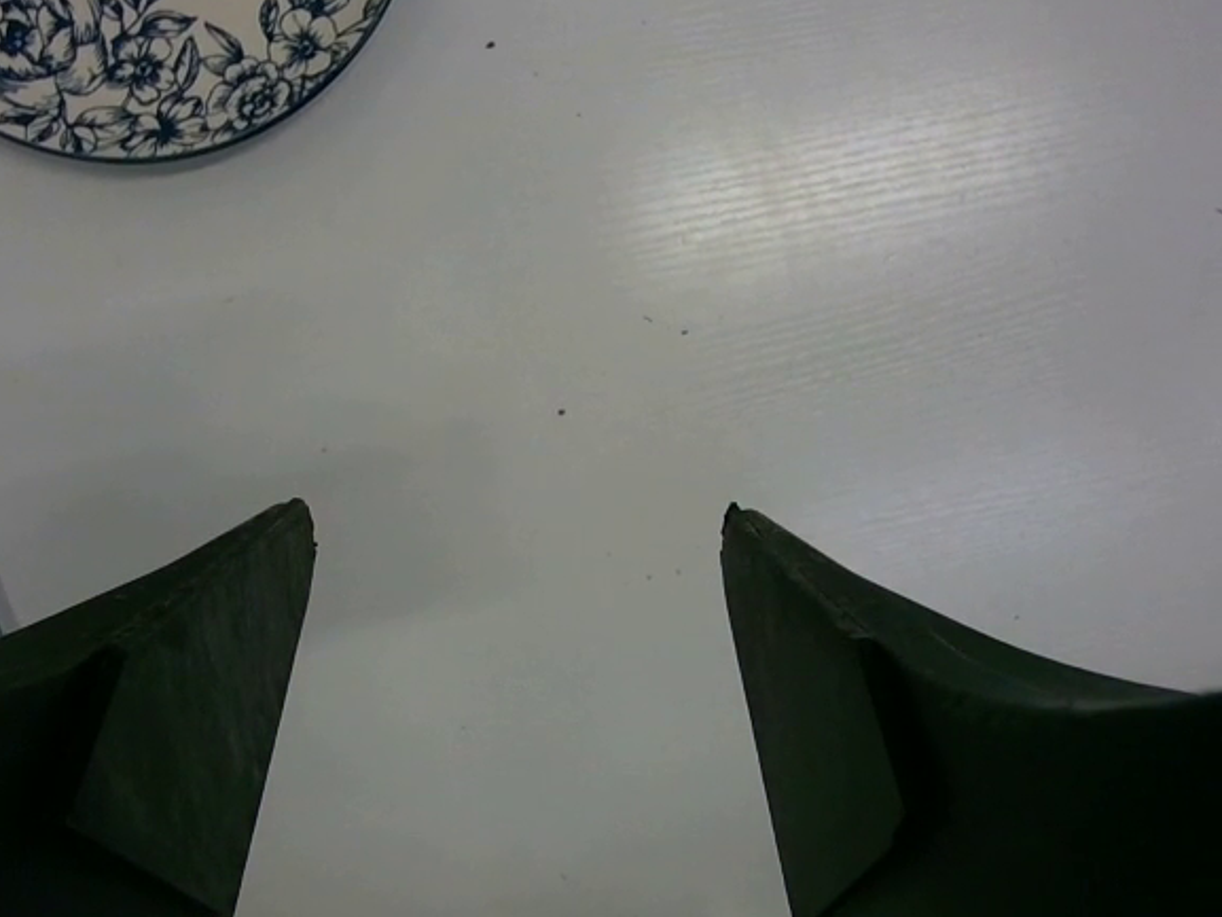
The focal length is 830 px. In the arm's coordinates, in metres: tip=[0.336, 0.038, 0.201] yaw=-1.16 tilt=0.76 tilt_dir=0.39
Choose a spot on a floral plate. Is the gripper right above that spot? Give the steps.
Floral plate: at (130, 39)
Where the gripper would land: (526, 414)
Gap right in the picture ~ -0.143 m
Gap up in the picture ~ 0.142 m
Picture right, in the arm's axes = (cos(yaw), sin(yaw)) = (cos(-1.16), sin(-1.16)) = (0.399, -0.917)
Picture up, in the arm's axes = (-sin(yaw), cos(yaw)) = (0.917, 0.399)
Move = gap right * picture right + gap up * picture up = -0.143 * (0.399, -0.917) + 0.142 * (0.917, 0.399) = (0.073, 0.188) m
Goal = tip + move = (0.336, 0.038) + (0.073, 0.188) = (0.409, 0.226) m
Length of the move = sqrt(0.073**2 + 0.188**2) = 0.202 m
Lined up (within 0.02 m)? 0.202 >= 0.02, so no
